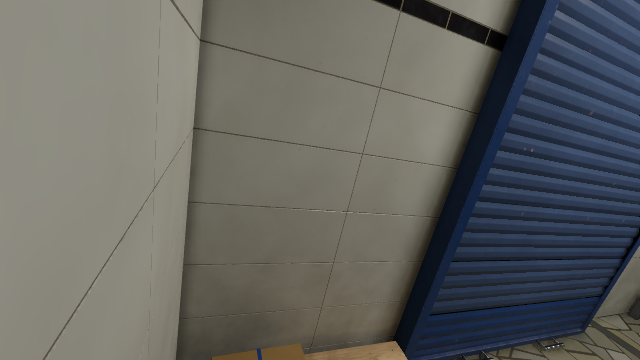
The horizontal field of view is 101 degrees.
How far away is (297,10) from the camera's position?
67.2 cm

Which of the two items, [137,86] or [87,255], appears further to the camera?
[137,86]

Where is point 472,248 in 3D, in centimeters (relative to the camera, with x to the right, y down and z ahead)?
(65.2, 29.3, 114.0)

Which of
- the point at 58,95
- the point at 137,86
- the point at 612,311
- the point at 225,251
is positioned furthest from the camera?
the point at 612,311

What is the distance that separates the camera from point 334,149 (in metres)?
0.84

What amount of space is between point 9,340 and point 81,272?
5.6cm

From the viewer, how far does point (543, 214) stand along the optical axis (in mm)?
1209

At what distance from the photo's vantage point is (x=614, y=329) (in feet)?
6.16

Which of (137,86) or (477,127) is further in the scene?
(477,127)

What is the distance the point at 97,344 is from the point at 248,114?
1.999 ft

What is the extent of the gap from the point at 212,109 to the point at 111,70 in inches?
21.98

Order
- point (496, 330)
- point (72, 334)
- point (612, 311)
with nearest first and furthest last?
point (72, 334) → point (496, 330) → point (612, 311)

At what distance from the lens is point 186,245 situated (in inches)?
31.20

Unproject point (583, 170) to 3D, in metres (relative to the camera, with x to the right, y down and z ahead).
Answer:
(1.196, -0.043, 1.210)

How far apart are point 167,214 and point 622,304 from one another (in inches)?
124.25

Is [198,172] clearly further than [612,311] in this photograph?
No

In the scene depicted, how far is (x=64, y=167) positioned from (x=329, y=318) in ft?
3.72

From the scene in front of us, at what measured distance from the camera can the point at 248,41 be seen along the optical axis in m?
0.66

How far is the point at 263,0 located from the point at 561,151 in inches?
50.14

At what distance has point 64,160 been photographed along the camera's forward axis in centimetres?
12.3

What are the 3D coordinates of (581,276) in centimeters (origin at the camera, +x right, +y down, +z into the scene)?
(148.9, 55.0, 151.8)

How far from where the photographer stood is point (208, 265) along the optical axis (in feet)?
2.75

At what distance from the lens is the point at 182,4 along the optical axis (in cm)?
36.8
